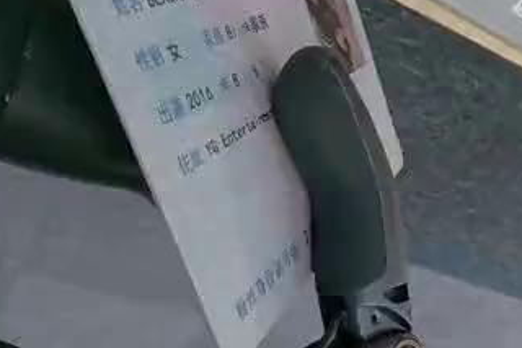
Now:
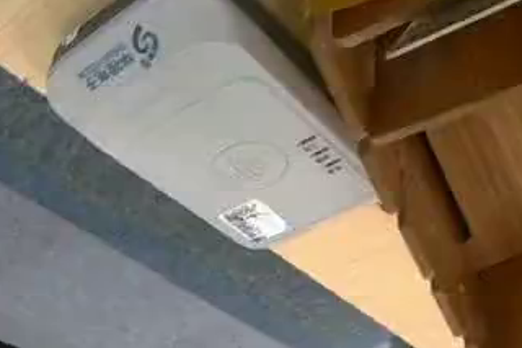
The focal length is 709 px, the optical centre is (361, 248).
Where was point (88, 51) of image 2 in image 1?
out of view
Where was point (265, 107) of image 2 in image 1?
out of view
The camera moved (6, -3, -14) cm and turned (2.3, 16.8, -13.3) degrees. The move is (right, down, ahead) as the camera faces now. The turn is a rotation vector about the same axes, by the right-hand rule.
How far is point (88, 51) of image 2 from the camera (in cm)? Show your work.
In image 1: out of view, so can't triangulate
Depth: about 24.2 cm
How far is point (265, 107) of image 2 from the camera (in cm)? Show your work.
In image 1: out of view, so can't triangulate
Depth: about 25.7 cm
